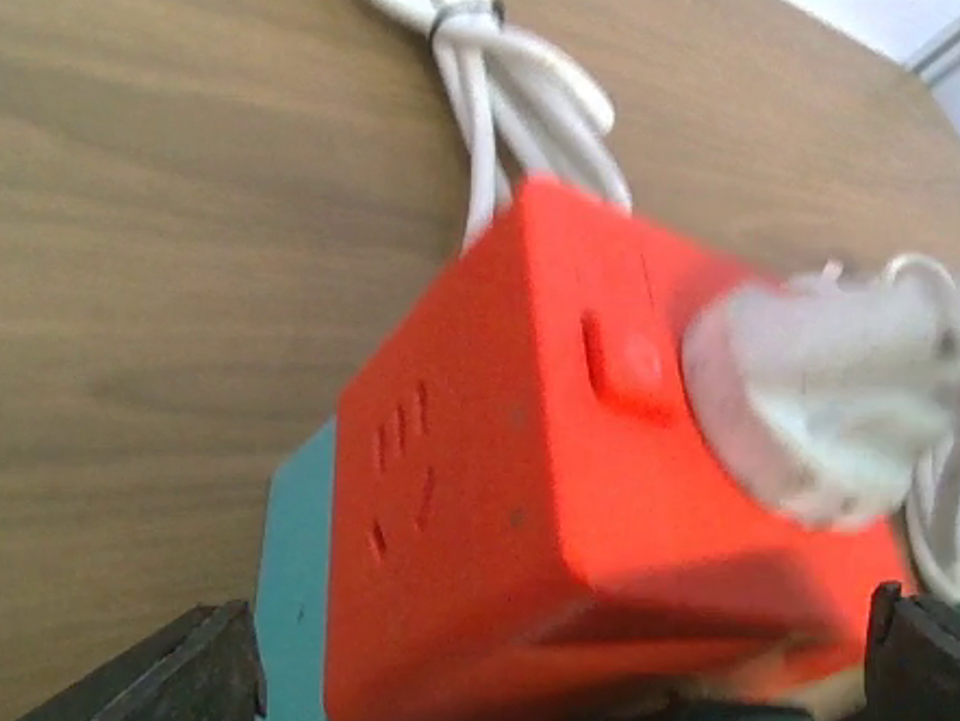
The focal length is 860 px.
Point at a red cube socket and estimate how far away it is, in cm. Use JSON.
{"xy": [550, 557], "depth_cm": 8.4}
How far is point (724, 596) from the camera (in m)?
0.092
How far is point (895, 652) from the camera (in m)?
0.093
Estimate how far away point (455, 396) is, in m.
0.109
